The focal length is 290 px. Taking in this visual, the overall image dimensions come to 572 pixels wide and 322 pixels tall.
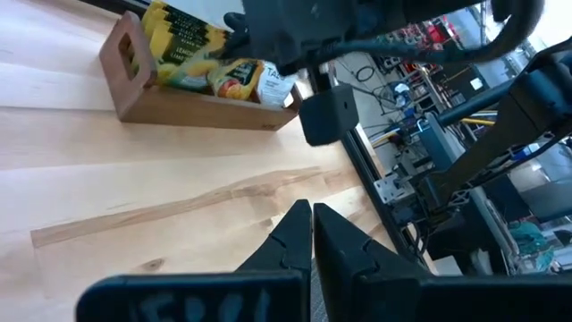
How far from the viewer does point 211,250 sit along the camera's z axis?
0.894 ft

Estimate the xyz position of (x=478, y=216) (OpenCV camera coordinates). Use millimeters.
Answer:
(540, 151, 815)

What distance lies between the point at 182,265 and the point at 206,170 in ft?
0.346

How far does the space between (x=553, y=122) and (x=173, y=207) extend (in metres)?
0.418

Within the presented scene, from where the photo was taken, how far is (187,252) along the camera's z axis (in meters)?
0.255

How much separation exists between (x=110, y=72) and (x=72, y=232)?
152mm

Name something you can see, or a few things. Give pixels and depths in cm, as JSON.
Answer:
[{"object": "tea sachets", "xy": [183, 40], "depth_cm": 25.8}]

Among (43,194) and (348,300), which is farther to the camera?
(43,194)

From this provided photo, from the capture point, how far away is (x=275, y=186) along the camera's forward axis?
39.2 cm

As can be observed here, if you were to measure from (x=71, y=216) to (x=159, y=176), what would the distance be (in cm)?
7.8

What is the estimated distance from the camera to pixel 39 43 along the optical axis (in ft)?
0.795

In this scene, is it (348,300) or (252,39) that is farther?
(252,39)

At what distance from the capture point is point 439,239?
0.878 m

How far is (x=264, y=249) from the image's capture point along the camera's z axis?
0.226 feet

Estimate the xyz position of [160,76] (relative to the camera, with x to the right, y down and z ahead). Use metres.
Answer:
(-0.112, -0.076, 0.251)

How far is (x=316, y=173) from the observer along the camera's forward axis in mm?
494

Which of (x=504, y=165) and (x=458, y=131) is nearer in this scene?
(x=504, y=165)

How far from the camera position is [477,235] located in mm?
821
